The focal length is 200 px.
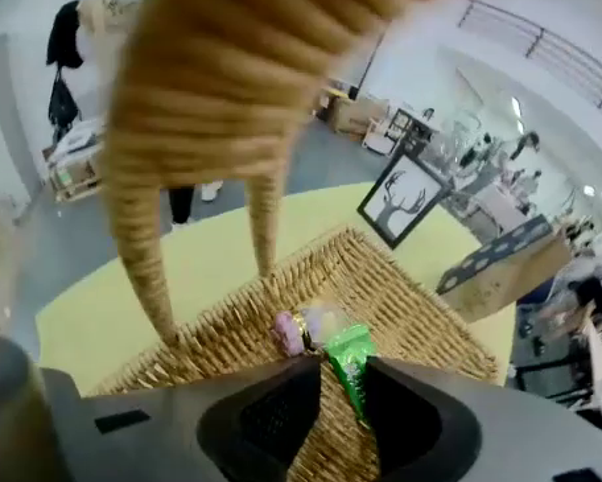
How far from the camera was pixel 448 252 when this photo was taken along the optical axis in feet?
1.661

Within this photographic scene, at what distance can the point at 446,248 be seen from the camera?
0.518 meters

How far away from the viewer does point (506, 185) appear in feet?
5.627

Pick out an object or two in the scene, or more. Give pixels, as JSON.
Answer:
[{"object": "wicker basket", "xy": [403, 283]}]

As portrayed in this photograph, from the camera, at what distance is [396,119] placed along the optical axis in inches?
118.61

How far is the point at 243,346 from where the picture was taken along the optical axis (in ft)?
0.767

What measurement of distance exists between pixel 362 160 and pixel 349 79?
183.7 centimetres

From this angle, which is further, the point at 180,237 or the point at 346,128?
the point at 346,128

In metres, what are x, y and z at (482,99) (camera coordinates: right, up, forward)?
(4.529, 4.014, 3.419)

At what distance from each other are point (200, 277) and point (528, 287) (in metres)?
0.582

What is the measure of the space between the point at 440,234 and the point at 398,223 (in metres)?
0.254

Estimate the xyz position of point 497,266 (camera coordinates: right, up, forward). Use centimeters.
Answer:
(34.1, -3.8, 24.6)

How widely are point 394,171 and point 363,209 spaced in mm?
129

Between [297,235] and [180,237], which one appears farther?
[297,235]

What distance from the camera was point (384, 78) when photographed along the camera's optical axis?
2921 mm

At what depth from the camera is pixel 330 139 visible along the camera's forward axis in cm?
286.9

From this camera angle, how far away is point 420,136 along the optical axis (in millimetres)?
3007

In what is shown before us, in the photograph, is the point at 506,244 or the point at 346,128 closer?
the point at 506,244
